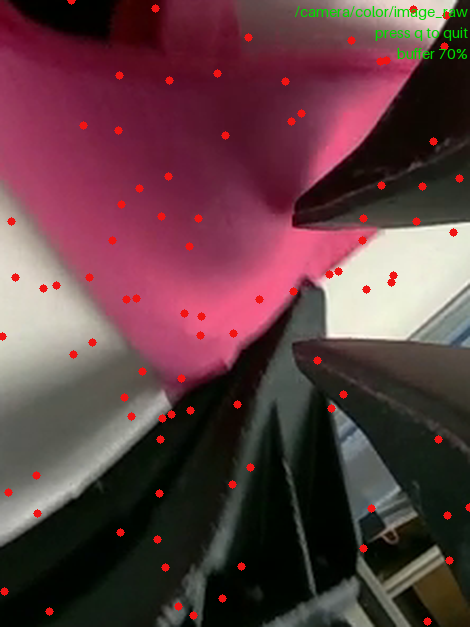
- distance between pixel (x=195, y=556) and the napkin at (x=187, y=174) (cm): 8
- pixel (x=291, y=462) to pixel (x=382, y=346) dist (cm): 9
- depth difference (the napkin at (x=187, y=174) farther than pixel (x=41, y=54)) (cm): 4
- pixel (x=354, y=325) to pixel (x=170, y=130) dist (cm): 20
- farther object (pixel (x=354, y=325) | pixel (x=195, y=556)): pixel (x=354, y=325)
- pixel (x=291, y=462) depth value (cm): 22
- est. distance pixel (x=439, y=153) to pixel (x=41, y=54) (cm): 6
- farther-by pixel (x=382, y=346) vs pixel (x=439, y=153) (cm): 5
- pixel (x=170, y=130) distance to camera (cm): 14
